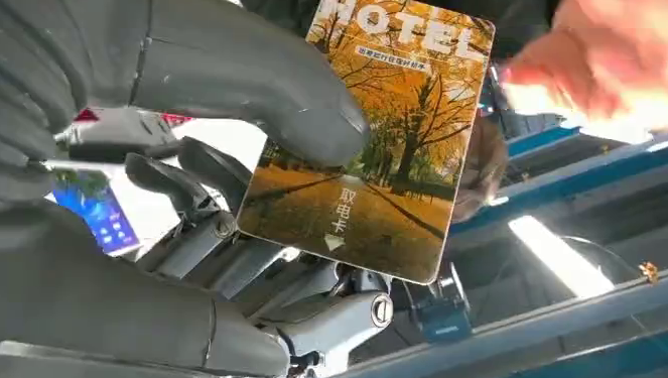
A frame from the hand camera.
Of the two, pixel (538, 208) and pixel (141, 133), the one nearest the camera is pixel (141, 133).
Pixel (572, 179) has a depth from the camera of 3.6 meters.
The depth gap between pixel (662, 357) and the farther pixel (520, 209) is 1.7 meters.
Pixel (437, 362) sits 2.3 meters from the camera.
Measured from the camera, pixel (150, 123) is 1.3 meters away.
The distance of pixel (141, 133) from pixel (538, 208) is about 3.4 meters.
